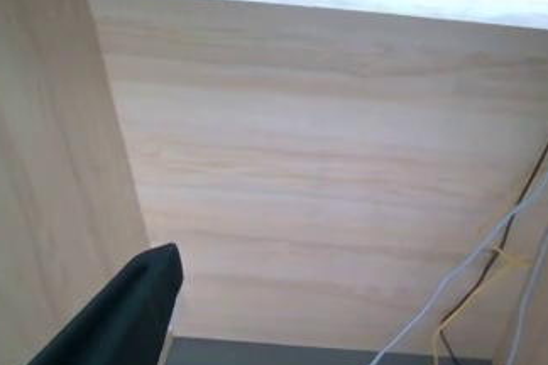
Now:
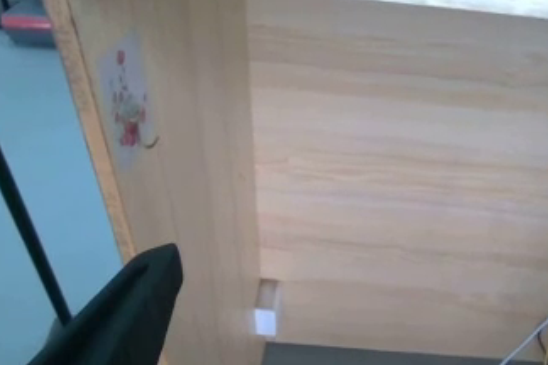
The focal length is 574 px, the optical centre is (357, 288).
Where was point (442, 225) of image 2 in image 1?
[323, 218]
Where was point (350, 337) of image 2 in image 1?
[256, 331]
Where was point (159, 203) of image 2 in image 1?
out of view
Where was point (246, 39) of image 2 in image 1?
[91, 31]
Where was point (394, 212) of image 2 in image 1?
[273, 204]
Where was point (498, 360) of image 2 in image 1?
[405, 356]
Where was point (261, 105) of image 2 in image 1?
[121, 97]
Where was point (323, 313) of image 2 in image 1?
[224, 307]
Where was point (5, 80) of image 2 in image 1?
out of view
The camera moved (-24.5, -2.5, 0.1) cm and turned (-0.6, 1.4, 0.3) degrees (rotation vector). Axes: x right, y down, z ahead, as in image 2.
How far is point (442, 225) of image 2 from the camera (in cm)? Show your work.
Match in image 1: (323, 218)
Lens distortion: small
Without the rotation = (323, 218) rotated by (0.6, -1.4, -0.3) degrees = (308, 212)
Parallax in x = 308 − 442 = -134 px
Pixels from centre = 308 − 357 = -49 px
Depth = (focal length × move right − pixels from centre × move ahead) ÷ parallax = (574 × (-24.5) − (-49) × 0.1) ÷ (-134) = (-14063 − (-4.9)) ÷ (-134) = -14058.1 ÷ (-134) = 104.9 cm
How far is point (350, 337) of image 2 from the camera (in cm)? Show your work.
Match in image 1: (256, 331)
Lens distortion: small
Without the rotation = (256, 331) rotated by (0.6, -1.4, -0.3) degrees = (242, 326)
Parallax in x = 242 − 350 = -108 px
Pixels from centre = 242 − 357 = -115 px
Depth = (focal length × move right − pixels from centre × move ahead) ÷ parallax = (574 × (-24.5) − (-115) × 0.1) ÷ (-108) = (-14063 − (-11.5)) ÷ (-108) = -14051.5 ÷ (-108) = 130.1 cm
